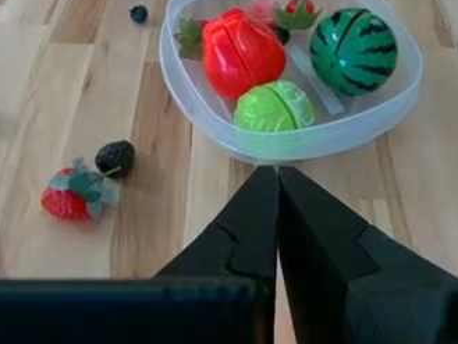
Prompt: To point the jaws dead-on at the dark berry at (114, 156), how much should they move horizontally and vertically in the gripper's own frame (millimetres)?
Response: left 94, down 73

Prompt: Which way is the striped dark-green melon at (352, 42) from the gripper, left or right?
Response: right

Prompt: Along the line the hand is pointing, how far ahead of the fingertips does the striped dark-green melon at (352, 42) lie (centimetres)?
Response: 20.3

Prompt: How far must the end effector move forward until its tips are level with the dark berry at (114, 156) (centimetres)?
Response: 16.9

